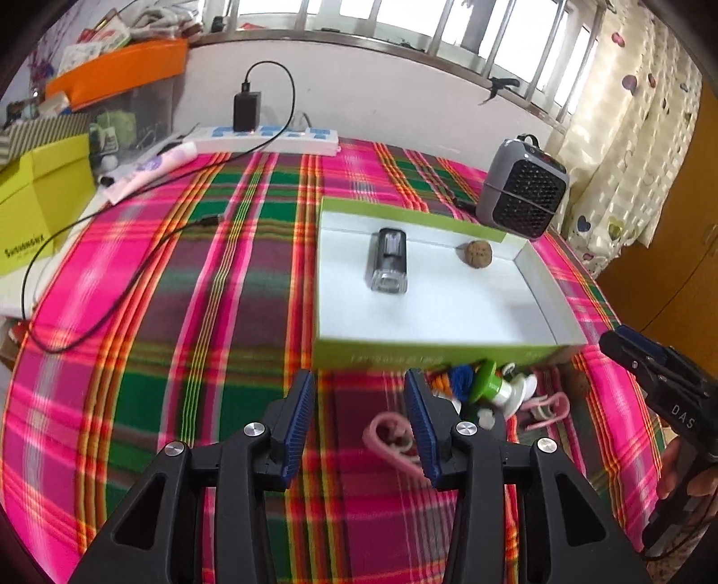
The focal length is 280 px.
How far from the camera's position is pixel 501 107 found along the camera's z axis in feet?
1.52

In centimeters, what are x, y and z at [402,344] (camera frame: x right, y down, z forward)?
(2.4, 2.1, 14.7)

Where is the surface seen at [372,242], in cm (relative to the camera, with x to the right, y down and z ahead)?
(1.3, -5.9, 25.3)

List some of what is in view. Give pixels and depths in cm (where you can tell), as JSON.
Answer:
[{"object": "power strip", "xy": [269, 135], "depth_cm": 34.5}, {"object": "green-and-white toy", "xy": [494, 387], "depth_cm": 15.4}, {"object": "walnut", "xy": [480, 255], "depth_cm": 24.9}, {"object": "orange-lidded bin", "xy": [121, 68]}, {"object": "green-rimmed white box", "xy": [449, 310], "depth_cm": 22.0}, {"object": "yellow-green box", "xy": [41, 216]}]

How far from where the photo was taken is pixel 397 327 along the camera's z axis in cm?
19.7

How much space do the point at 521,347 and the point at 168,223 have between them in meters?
0.32

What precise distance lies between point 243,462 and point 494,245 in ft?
0.99

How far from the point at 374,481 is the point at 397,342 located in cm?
7.9

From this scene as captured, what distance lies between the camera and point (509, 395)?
0.501ft

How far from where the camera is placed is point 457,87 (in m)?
0.43

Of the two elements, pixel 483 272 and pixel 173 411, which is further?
pixel 483 272

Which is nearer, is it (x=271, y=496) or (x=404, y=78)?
(x=271, y=496)

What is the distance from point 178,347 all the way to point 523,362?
0.814 ft

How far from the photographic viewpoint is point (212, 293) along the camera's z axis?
182mm

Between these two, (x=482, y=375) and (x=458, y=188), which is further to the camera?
(x=458, y=188)

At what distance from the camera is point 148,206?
0.23 meters

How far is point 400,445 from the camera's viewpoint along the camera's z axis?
134 mm

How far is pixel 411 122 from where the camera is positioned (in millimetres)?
500
